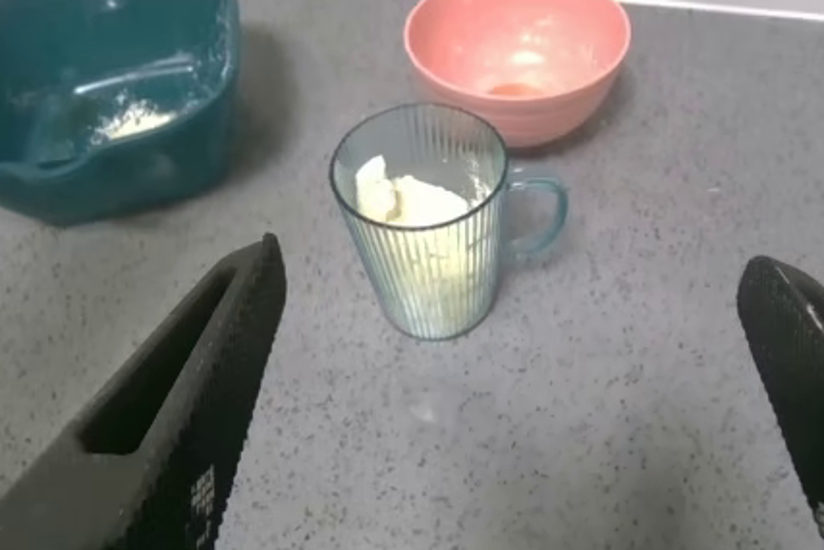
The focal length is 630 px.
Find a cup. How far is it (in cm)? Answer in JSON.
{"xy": [431, 259], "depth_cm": 29.3}
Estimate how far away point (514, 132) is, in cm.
40.3
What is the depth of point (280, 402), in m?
0.350
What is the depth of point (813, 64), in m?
0.490
